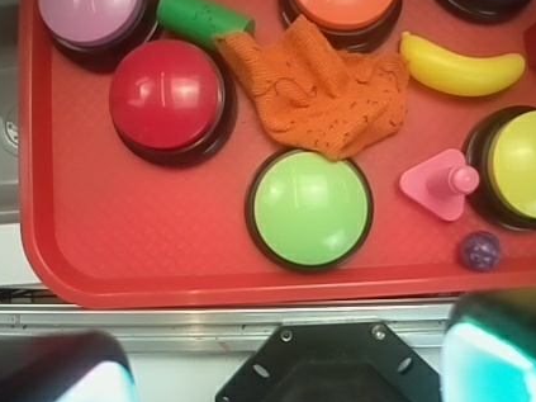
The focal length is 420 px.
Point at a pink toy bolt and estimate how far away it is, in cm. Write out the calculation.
Position in the image: (442, 183)
Edges: (422, 207), (461, 152)
Apparent size = sqrt((461 - 422)^2 + (207 - 152)^2) = 67 px
True size: about 4.6 cm
Depth = focal length * true size / apparent size = 420 * 4.6 / 67 = 28.8 cm
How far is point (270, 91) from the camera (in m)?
0.265
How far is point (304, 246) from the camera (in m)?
0.260
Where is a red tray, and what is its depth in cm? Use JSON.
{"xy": [165, 266], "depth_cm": 28.7}
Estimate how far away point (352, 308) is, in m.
0.278
